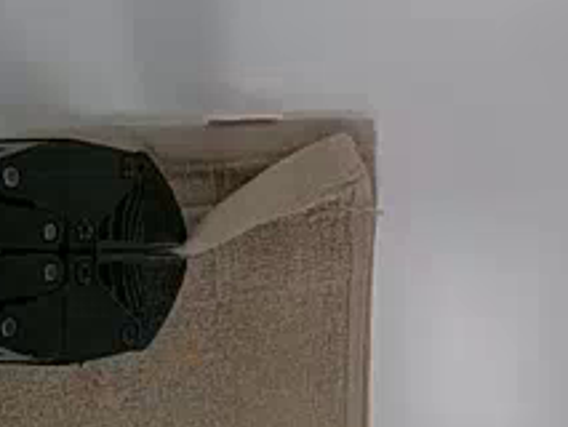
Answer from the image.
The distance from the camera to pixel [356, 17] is 0.245 m.
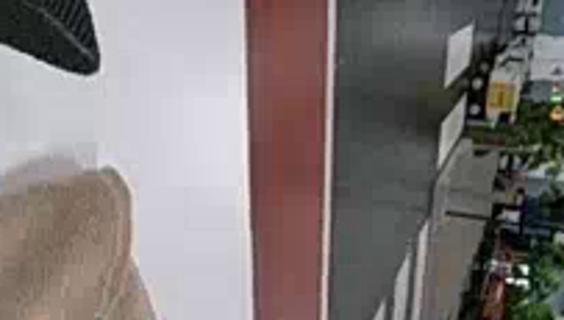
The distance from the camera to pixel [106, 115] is 0.330 m.
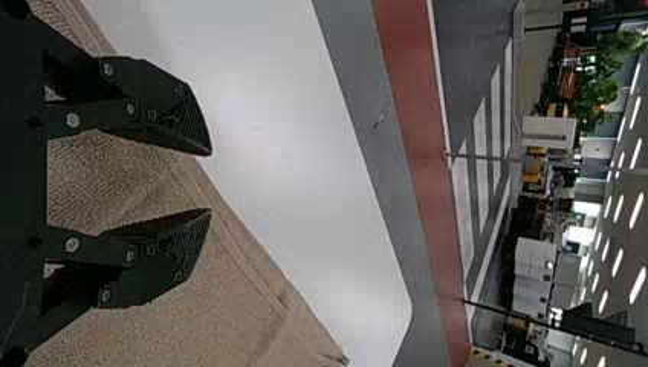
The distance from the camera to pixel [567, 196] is 8.295 m.
